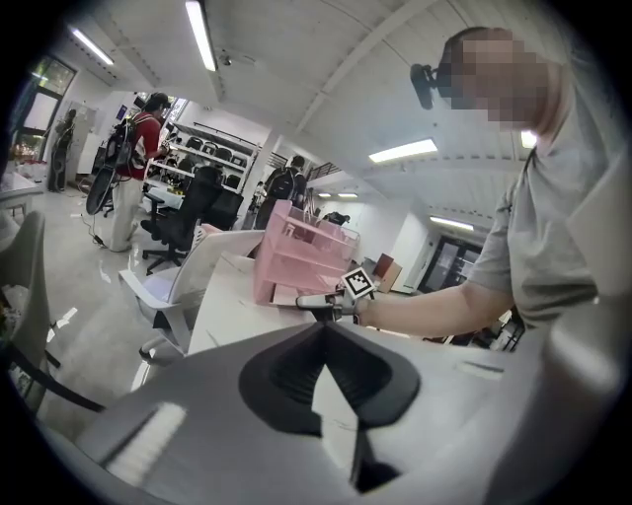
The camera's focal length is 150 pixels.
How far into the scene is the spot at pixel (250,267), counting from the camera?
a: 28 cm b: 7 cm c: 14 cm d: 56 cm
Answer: d
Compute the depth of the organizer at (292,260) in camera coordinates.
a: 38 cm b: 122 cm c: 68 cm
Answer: a
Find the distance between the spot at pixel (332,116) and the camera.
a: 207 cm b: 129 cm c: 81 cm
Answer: a
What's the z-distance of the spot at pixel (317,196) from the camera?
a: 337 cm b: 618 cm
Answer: b
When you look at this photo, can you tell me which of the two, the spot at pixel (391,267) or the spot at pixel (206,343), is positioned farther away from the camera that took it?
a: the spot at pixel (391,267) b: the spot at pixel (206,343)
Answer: a
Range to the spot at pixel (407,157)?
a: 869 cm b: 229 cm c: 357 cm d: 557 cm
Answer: b
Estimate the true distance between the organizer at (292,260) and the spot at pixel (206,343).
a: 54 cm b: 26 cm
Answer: b
